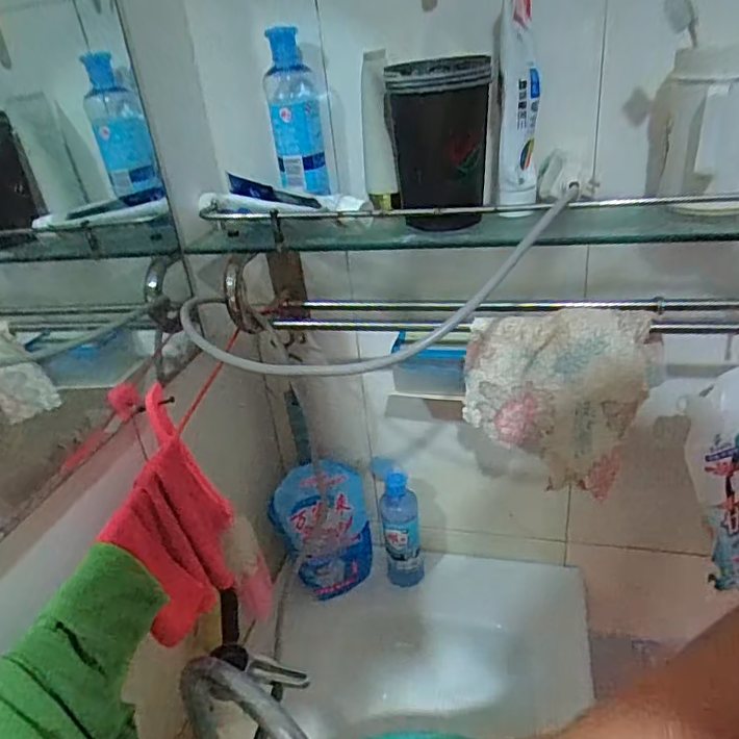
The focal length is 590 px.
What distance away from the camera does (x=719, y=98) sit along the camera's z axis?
41.9cm

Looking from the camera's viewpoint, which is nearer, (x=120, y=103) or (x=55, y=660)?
(x=55, y=660)

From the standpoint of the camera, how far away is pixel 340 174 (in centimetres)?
63.2

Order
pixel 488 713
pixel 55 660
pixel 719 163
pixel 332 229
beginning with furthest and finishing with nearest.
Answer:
pixel 488 713, pixel 332 229, pixel 719 163, pixel 55 660

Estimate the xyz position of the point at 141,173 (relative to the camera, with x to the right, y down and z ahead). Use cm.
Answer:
(-23.7, -20.3, 61.7)

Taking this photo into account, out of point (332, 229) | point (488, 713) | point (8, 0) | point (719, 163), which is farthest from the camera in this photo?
point (488, 713)

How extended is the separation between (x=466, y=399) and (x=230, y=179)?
0.325 metres

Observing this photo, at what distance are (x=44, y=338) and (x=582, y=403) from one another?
621 mm

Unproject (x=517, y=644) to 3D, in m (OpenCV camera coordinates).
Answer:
(0.172, 0.319, 0.690)

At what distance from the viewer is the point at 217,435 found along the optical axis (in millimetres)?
780

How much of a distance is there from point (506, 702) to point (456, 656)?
7.3 cm

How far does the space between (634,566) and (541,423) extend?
0.983 ft

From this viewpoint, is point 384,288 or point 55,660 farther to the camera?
point 384,288

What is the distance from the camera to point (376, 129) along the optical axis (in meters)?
0.520

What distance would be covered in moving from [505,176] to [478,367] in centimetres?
17.7

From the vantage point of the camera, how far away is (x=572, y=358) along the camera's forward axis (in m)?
0.533

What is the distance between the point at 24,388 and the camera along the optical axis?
0.725 metres

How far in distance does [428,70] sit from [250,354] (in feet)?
1.311

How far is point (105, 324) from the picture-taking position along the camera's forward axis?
722 mm

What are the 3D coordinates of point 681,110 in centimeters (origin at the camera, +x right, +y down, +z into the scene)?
(23.3, -19.3, 44.4)

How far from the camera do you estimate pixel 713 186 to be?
0.451m

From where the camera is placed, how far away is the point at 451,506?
2.577ft
